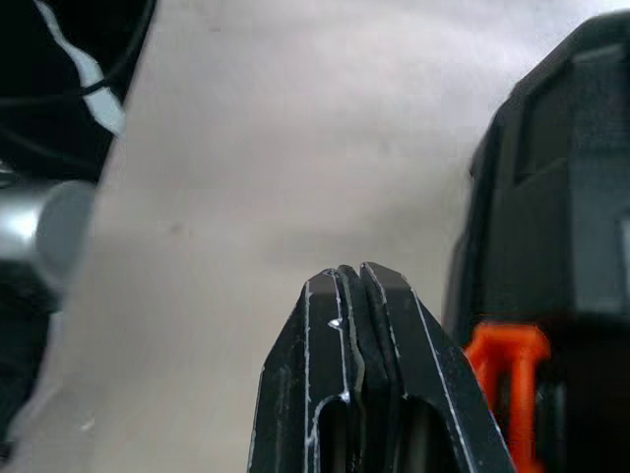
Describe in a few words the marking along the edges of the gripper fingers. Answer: Pale scratches and worn edges
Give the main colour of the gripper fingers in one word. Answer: Black
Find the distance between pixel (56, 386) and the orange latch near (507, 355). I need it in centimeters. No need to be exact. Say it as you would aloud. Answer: Fourteen centimetres
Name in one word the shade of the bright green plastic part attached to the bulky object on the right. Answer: Orange
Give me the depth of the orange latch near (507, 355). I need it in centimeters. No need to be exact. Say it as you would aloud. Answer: Eight centimetres
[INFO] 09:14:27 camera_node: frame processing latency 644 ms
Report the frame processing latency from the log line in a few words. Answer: 644 ms
